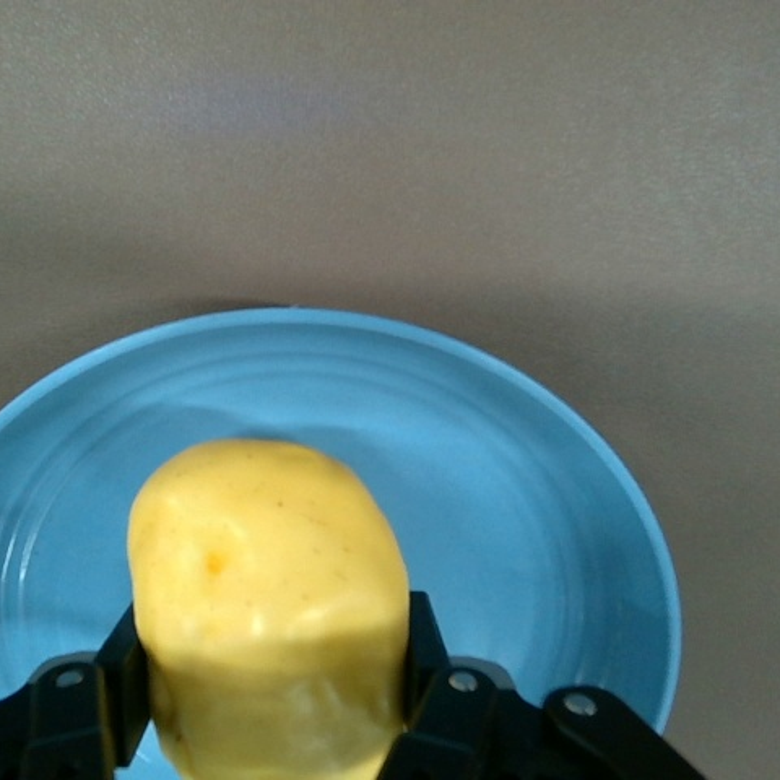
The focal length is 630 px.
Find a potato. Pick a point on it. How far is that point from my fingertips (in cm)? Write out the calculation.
Where the fingertips would meet: at (287, 621), depth ≈ 16.4 cm
Potato: at (267, 602), depth ≈ 12.0 cm
Ahead = object depth − fingertip depth = 12.0 − 16.4 = -4.4 cm
Right of the fingertips ≈ -0.1 cm
Down from the fingertips ≈ -2.0 cm
Straight-line distance = √(ahead² + right² + down²) = √((-4.4)² + (-0.1)² + (-2.0)²) = 4.8 cm
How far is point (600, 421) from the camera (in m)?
0.165
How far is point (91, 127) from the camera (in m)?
0.141
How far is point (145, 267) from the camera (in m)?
0.150
